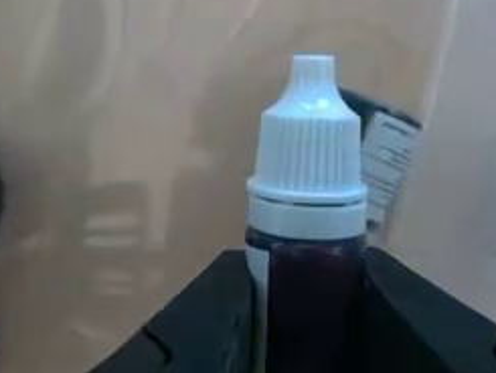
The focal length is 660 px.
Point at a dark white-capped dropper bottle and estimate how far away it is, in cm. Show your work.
Location: (304, 238)
Opposite edges: (248, 223), (366, 226)
Size in the image = √((366 - 248)² + (226 - 223)²) = 118 px
Actual size ≈ 1.7 cm
Depth = focal length · actual size / size in the image = 660 · 1.7 / 118 = 9.5 cm
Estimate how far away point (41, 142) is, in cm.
15.0
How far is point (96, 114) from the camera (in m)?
0.15
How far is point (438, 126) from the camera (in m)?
0.15
